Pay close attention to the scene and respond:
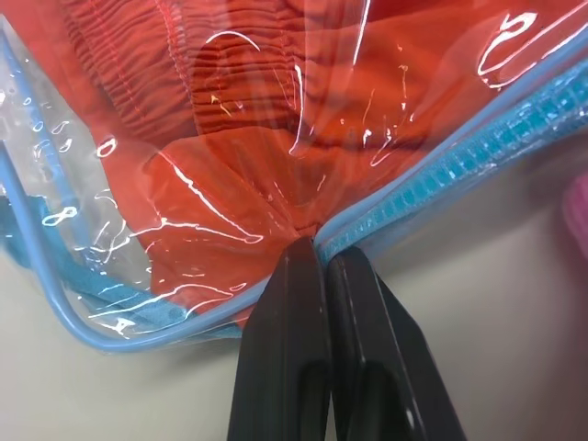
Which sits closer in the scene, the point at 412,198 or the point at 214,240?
the point at 412,198

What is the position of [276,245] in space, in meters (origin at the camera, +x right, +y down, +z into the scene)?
(-0.005, 0.007, 0.100)

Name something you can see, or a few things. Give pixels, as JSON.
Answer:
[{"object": "film", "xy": [303, 110]}]

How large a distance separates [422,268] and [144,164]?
89 millimetres

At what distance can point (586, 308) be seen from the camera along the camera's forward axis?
0.084 metres

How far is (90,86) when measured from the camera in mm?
127

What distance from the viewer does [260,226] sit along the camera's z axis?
10.3cm

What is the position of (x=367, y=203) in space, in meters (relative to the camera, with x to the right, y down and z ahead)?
(0.017, -0.004, 0.084)

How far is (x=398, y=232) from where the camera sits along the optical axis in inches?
3.56

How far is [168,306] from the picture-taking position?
10.5 centimetres

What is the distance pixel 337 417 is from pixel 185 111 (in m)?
0.097

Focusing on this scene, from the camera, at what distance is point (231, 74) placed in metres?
0.111

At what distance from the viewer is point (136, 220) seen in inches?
4.32

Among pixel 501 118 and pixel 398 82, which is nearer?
pixel 501 118

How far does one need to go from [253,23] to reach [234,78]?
18 millimetres

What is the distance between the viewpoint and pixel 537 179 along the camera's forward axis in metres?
0.091
